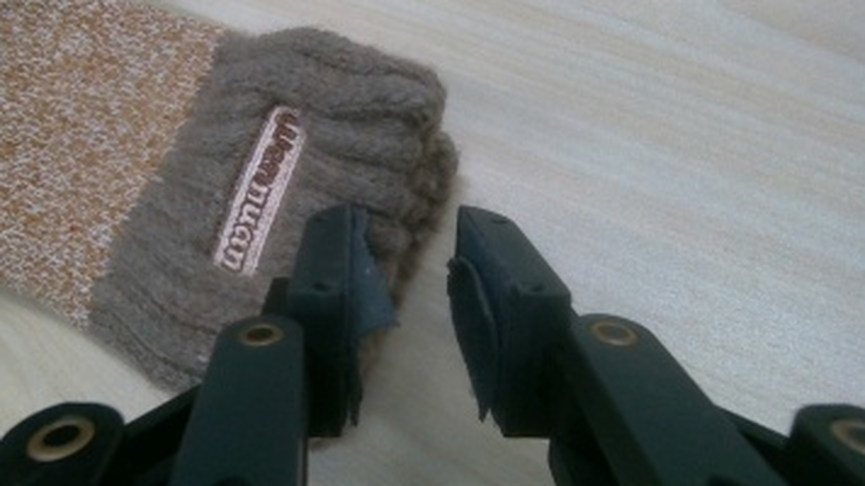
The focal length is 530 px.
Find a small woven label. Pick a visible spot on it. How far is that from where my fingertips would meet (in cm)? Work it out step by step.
Where the fingertips would meet: at (398, 244), depth ~ 11.2 cm
Small woven label: at (261, 183), depth ~ 11.4 cm
Forward = object depth - fingertip depth = 11.4 - 11.2 = 0.2 cm
Right of the fingertips ~ -2.9 cm
Down from the fingertips ~ -1.3 cm
Total distance = sqrt(forward**2 + right**2 + down**2) = sqrt(0.2**2 + (-2.9)**2 + (-1.3)**2) = 3.2 cm
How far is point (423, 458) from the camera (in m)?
0.131
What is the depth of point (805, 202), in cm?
11.9
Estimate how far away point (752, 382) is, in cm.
11.6
